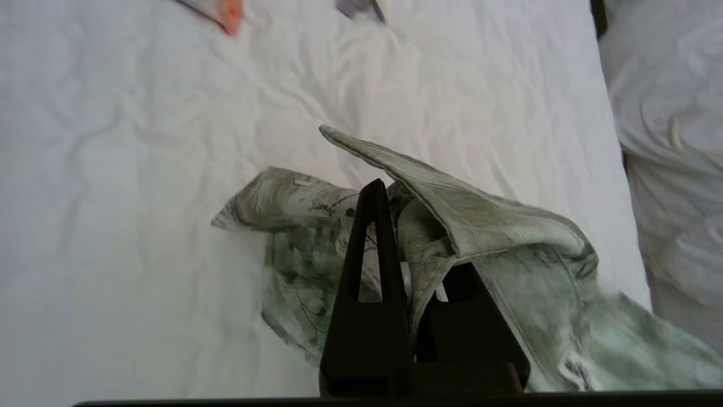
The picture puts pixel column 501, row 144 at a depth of 583 millimetres.
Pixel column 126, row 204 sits 378 millimetres from the camera.
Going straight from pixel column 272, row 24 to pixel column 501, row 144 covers 385 millimetres.
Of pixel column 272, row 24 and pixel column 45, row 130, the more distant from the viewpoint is pixel column 272, row 24.
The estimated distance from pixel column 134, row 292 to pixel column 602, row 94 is 852 millimetres.
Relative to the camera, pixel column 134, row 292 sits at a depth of 364 millimetres.
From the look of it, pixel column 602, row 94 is 721 millimetres from the camera.
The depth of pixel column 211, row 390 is 370 millimetres.
